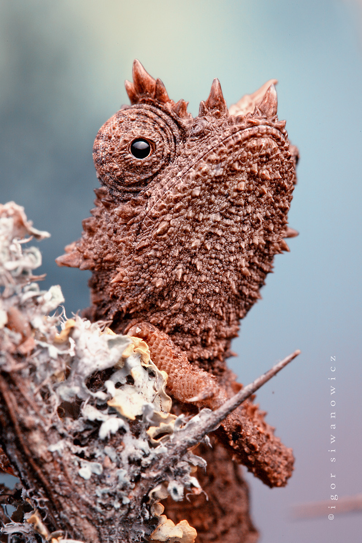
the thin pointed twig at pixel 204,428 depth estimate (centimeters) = 4.1
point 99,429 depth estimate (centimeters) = 4.2
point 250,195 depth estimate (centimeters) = 5.1
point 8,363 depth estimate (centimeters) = 3.8
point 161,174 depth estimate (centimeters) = 5.1
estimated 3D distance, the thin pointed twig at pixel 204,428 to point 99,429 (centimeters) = 0.7
